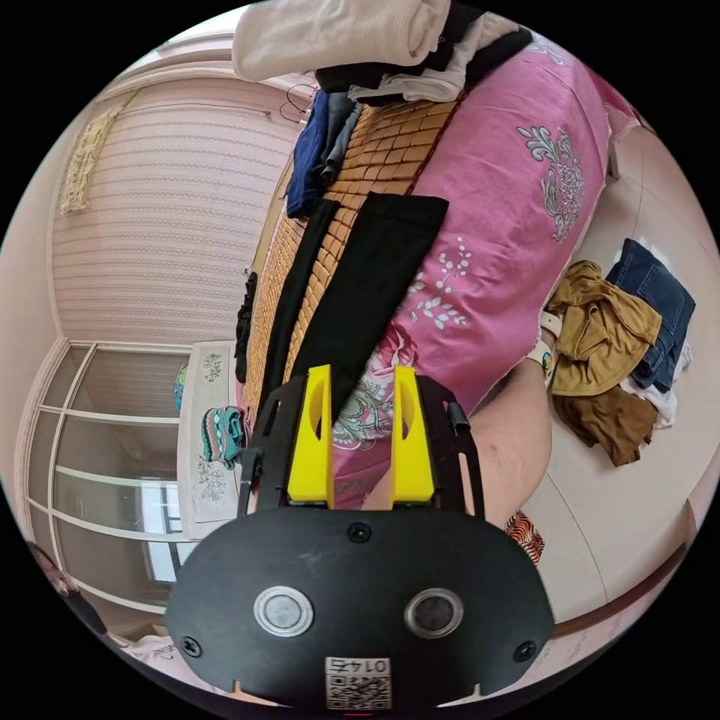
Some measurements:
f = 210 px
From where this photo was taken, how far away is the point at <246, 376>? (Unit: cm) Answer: 131.8 centimetres
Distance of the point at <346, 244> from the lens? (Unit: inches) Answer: 9.4 inches
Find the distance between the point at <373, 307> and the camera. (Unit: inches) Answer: 8.1 inches
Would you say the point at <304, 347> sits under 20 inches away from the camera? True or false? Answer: True
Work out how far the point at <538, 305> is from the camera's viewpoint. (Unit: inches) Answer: 9.1 inches
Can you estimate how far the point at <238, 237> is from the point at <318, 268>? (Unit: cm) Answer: 189.2 centimetres
